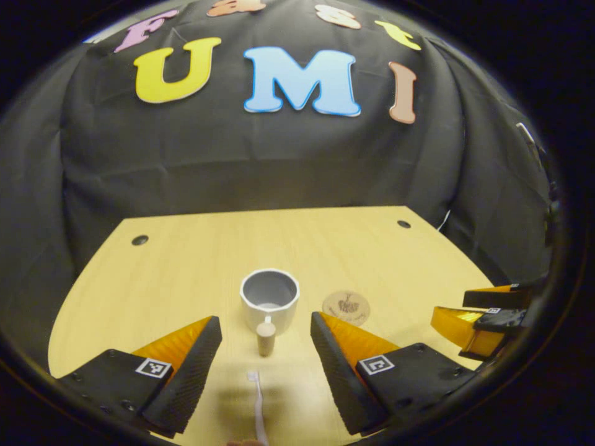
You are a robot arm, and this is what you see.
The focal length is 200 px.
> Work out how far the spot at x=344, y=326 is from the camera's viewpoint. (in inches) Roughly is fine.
Its depth is about 5 in.
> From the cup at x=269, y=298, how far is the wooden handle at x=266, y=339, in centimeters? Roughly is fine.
It comes to 13 cm.
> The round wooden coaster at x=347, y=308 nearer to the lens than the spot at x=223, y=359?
no
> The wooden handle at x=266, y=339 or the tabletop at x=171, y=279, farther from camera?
Probably the tabletop.
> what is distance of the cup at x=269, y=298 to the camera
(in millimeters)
It's 316 mm away.
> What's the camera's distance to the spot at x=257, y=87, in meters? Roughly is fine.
Roughly 0.48 m from the viewpoint.
